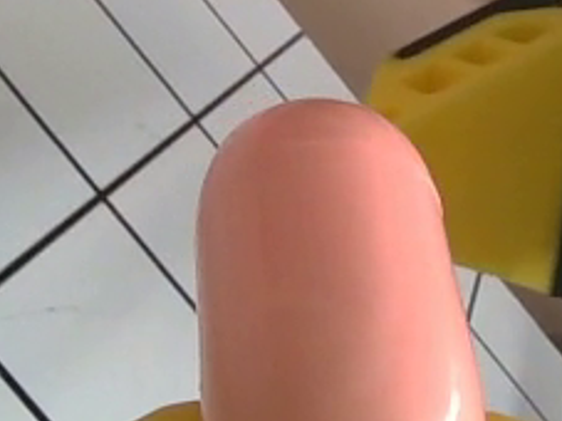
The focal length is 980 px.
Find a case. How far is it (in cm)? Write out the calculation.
Position in the image: (332, 303)
Edge pixels: (198, 341), (465, 328)
Size in the image = sqrt((465 - 198)**2 + (341 - 328)**2) = 267 px
Real size ~ 2.1 cm
Distance from the camera = focal length * real size / size in the image = 980 * 2.1 / 267 = 7.7 cm
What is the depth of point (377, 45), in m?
0.738
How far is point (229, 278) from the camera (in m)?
0.075
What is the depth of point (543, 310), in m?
0.760
